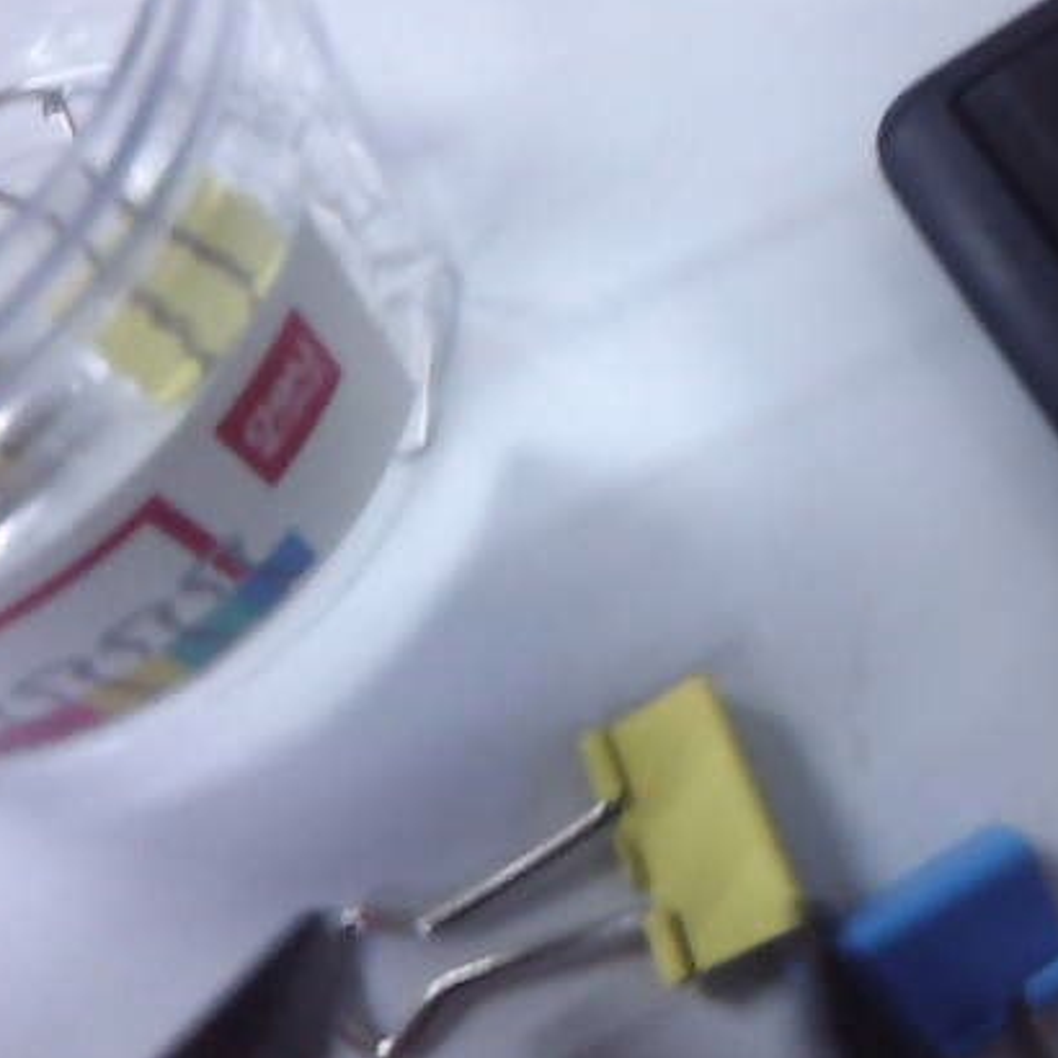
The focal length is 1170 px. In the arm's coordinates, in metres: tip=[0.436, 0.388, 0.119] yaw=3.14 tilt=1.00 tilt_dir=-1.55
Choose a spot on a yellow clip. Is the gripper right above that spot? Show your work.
Yellow clip: at (695, 829)
Spot straight below the gripper: (609, 943)
Offset right in the picture ≈ 0.009 m
Offset up in the picture ≈ 0.009 m
Picture right, in the arm's axes = (cos(yaw), sin(yaw)) = (cos(3.14), sin(3.14)) = (-1.000, 0.002)
Picture up, in the arm's axes = (-sin(yaw), cos(yaw)) = (-0.002, -1.000)
Move = offset right × picture right + offset up × picture up = 0.009 × (-1.000, 0.002) + 0.009 × (-0.002, -1.000) = (-0.009, -0.009) m
Goal = tip + move = (0.436, 0.388) + (-0.009, -0.009) = (0.427, 0.379) m
Distance to move = √((-0.009)² + (-0.009)²) = 0.013 m
Lined up (within 0.02 m)? 0.013 < 0.02, so yes
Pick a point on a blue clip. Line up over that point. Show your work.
Blue clip: at (961, 938)
Spot straight below the gripper: (609, 943)
Offset right in the picture ≈ 0.034 m
Offset up in the picture ≈ 0.001 m
Picture right, in the arm's axes = (cos(yaw), sin(yaw)) = (cos(3.14), sin(3.14)) = (-1.000, 0.002)
Picture up, in the arm's axes = (-sin(yaw), cos(yaw)) = (-0.002, -1.000)
Move = offset right × picture right + offset up × picture up = 0.034 × (-1.000, 0.002) + 0.001 × (-0.002, -1.000) = (-0.034, -0.001) m
Goal = tip + move = (0.436, 0.388) + (-0.034, -0.001) = (0.402, 0.387) m
Distance to move = √((-0.034)² + (-0.001)²) = 0.034 m
Lined up before moving (within 0.02 m)? 0.034 ≥ 0.02, so no
